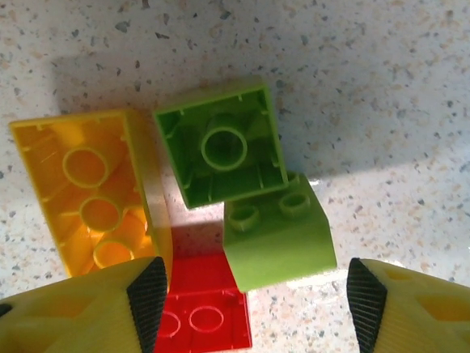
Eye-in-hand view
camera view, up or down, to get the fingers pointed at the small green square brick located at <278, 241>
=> Up
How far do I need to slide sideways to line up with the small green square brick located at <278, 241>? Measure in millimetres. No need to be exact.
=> Right by 6 mm
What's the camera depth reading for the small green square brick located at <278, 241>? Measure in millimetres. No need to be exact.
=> 91 mm
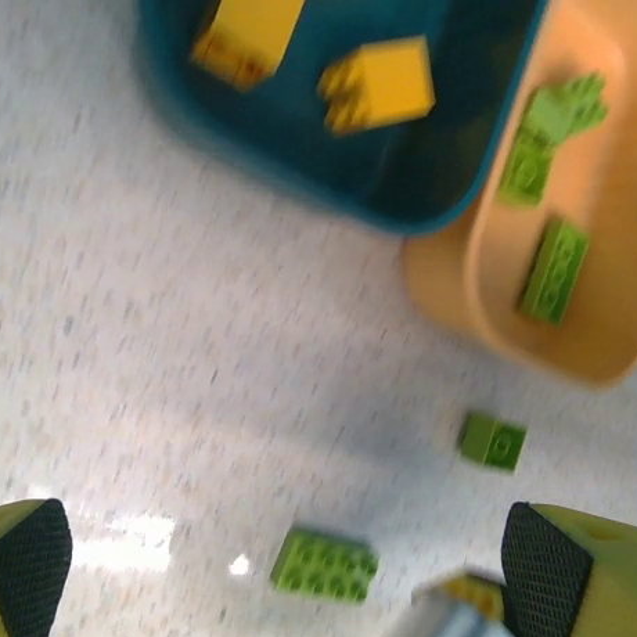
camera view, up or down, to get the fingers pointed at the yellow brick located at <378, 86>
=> Up
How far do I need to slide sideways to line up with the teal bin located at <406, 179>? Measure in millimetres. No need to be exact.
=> Right by 60 mm
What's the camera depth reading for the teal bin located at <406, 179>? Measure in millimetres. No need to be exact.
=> 276 mm
